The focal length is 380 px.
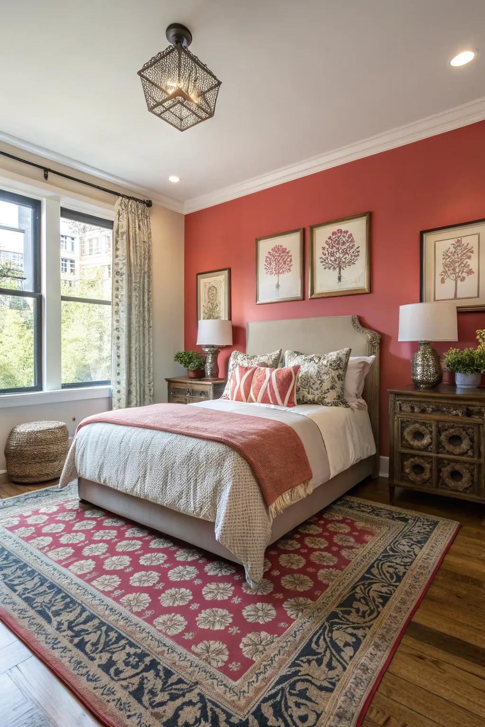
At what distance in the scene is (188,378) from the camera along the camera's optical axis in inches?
171

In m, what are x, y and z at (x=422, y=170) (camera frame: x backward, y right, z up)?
(-3.17, 1.48, 1.59)

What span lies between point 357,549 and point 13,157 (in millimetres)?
4103

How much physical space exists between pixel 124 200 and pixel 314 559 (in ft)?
13.0

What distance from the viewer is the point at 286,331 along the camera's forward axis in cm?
392

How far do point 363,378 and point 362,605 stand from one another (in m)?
1.87

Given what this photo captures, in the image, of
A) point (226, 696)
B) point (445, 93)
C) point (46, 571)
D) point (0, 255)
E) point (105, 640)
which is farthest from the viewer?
point (0, 255)

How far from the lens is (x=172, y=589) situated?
180 centimetres

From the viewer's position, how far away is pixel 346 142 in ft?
11.3

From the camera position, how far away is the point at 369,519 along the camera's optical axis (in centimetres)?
256

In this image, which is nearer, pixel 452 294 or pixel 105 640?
pixel 105 640

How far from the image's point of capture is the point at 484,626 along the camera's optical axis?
1.56m

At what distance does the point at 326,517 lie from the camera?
260 cm

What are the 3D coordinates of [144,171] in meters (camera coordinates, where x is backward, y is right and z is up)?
(-4.00, -1.02, 2.00)

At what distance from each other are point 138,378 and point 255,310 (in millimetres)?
1534

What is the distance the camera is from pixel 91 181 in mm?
4016

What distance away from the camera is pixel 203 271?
482 cm

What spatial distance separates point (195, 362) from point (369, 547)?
273 centimetres

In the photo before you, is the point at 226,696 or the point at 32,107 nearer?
the point at 226,696

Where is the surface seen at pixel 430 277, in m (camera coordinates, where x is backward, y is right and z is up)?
(-3.14, 1.53, 0.70)

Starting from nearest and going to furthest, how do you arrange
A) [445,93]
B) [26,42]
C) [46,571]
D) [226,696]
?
1. [226,696]
2. [46,571]
3. [26,42]
4. [445,93]

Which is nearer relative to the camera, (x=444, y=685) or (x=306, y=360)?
(x=444, y=685)

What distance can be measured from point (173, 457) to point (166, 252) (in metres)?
3.38
